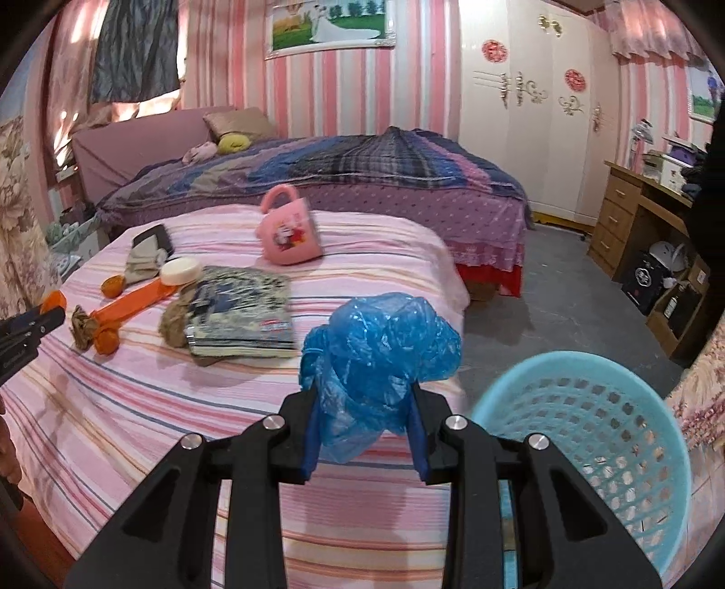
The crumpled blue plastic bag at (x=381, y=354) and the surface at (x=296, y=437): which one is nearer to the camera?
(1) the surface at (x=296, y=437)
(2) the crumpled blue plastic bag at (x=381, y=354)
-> 1
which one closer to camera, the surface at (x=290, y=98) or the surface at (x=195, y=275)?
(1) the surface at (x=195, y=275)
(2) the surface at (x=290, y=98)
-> 1
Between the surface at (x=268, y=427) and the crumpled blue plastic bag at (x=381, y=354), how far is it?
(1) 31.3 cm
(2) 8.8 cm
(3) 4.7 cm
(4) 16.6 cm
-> 3
